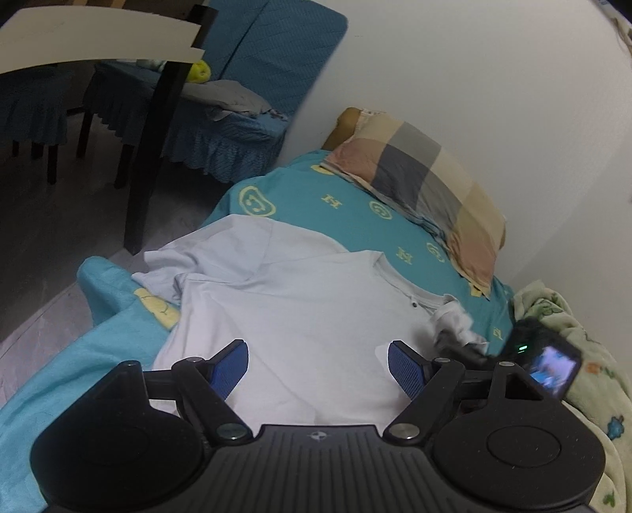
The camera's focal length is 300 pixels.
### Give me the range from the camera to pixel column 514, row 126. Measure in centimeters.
Around 93.2 cm.

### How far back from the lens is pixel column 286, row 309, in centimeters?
The depth is 34.0 cm.

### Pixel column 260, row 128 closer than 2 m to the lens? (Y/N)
Y

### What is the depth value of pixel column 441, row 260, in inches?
32.1 in.

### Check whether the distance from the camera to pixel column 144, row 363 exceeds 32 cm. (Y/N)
N

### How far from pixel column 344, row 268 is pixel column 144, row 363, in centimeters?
They're about 33.2 cm apart.

